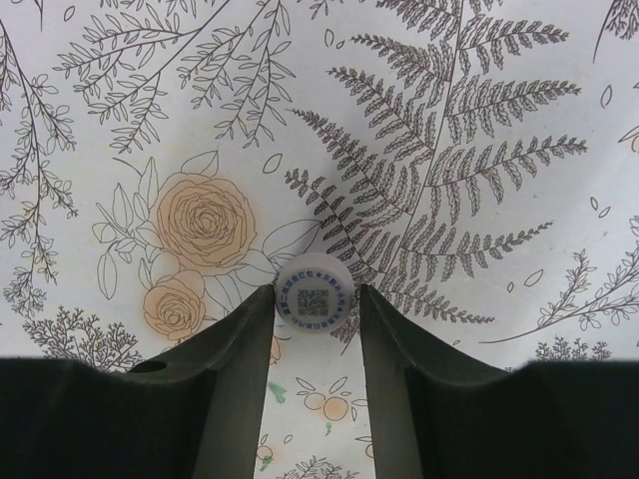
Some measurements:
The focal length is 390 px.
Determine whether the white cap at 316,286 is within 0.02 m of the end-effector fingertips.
yep
